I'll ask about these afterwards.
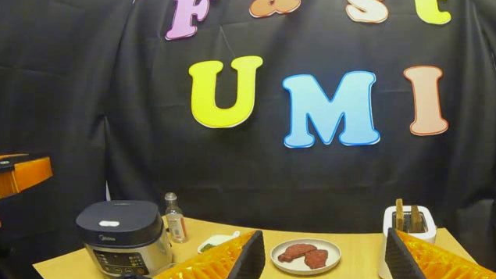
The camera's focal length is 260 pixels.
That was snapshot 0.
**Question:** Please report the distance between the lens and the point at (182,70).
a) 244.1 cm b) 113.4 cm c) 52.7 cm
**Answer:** b)

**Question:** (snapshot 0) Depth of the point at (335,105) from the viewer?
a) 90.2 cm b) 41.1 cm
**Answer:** a)

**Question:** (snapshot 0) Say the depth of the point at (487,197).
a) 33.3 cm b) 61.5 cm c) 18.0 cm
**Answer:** b)

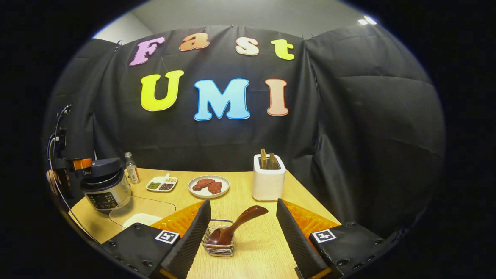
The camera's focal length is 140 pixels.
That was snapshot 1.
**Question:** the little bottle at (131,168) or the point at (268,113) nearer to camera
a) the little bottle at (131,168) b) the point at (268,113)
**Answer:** a)

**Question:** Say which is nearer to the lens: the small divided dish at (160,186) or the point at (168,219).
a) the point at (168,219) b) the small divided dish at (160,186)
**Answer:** a)

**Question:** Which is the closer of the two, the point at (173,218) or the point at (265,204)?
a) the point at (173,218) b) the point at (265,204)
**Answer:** a)

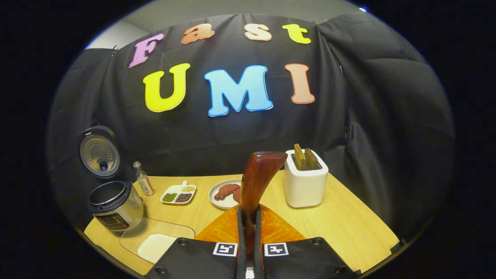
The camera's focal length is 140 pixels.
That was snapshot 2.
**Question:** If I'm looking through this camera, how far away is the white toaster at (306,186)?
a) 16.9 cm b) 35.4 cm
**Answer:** b)

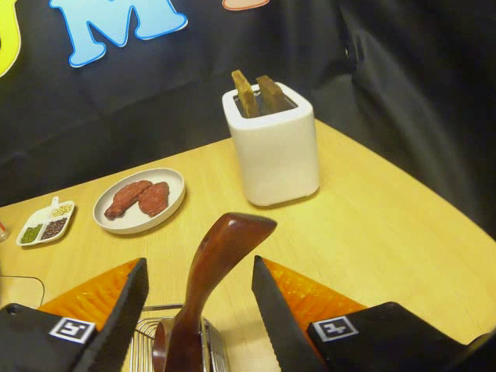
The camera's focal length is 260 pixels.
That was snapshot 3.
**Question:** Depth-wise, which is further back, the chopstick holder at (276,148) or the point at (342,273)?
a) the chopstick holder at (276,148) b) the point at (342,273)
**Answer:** a)

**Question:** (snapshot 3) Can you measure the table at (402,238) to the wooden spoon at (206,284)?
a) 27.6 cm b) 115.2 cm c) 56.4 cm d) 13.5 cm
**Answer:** a)

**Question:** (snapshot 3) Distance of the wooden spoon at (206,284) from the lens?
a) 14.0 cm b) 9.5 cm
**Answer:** a)

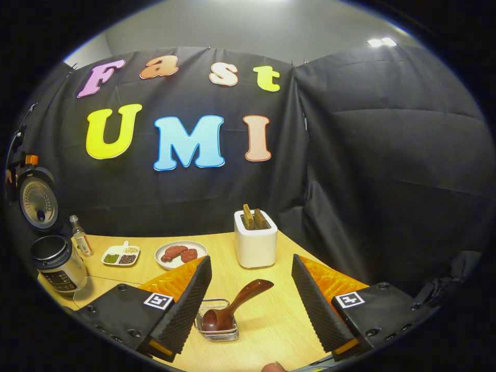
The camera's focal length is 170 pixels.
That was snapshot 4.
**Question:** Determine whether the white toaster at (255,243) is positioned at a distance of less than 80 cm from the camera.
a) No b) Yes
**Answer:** b)

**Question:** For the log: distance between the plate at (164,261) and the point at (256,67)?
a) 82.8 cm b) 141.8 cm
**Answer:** b)

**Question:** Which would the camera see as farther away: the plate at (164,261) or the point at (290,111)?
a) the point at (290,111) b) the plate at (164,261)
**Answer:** a)

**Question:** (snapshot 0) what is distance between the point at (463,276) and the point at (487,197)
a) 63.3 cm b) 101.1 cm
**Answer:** b)

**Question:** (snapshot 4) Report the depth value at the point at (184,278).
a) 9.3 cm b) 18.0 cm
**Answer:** a)

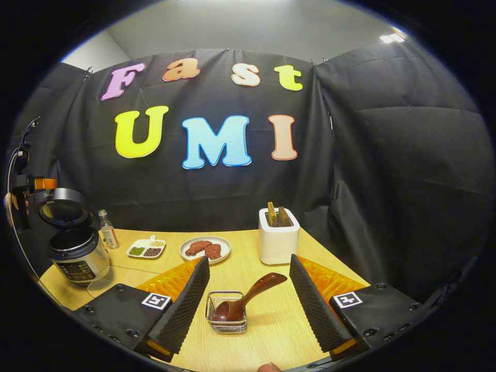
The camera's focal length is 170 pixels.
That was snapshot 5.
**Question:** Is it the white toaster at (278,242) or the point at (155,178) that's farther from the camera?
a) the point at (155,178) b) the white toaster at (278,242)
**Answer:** a)

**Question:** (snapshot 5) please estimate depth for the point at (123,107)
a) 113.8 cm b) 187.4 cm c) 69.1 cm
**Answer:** c)

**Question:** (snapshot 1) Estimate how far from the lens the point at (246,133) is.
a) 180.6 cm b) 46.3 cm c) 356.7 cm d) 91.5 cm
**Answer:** d)

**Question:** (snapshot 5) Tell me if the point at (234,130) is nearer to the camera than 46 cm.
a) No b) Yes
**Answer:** a)

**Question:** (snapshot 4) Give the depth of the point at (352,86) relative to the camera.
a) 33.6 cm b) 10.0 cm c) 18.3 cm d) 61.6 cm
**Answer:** d)

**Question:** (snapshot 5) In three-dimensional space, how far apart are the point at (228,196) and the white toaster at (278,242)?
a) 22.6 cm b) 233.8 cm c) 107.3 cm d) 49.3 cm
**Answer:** d)

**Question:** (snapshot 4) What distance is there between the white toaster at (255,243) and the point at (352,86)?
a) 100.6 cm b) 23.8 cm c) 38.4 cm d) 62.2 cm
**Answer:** a)

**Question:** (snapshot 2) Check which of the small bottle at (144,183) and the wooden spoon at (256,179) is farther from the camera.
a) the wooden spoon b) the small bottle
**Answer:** b)

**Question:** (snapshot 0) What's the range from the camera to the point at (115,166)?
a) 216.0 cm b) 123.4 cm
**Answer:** b)

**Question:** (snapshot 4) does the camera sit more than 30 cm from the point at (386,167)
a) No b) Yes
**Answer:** b)

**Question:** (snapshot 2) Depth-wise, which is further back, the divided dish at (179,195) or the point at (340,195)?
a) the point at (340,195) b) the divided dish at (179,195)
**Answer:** b)

